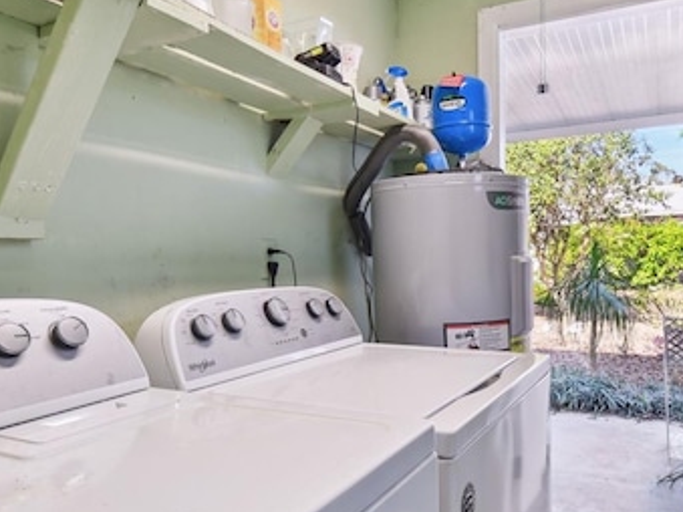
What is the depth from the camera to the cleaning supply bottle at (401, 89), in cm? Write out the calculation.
Opposite edges: (402, 66), (403, 118)
True span parallel to the image plane ~ 18.3 cm
Span in pixels = sqrt((403 - 402)**2 + (118 - 66)**2) = 52 px
Focal length ~ 570 px
Depth = focal length * true span / span in pixels = 570 * 18.3 / 52 = 200.6 cm
